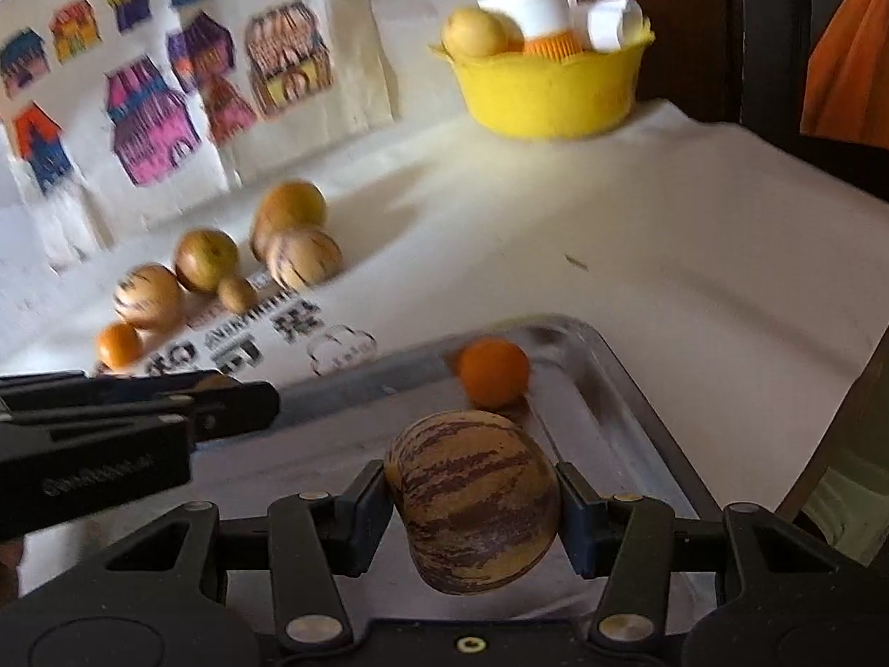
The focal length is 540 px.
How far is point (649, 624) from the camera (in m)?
0.056
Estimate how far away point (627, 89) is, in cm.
43.8
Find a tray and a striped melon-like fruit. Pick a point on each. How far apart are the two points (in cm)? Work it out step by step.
Tray: pixel (616, 396), depth ≈ 23.9 cm
Striped melon-like fruit: pixel (477, 518), depth ≈ 11.1 cm
Gap in the image plane ≈ 6.7 cm
Depth gap = 23.9 − 11.1 = 12.8 cm
Straight-line distance = √(gap in the image plane² + depth gap²) = √(6.7² + 12.8²) = 14.4 cm
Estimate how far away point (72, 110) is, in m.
0.324
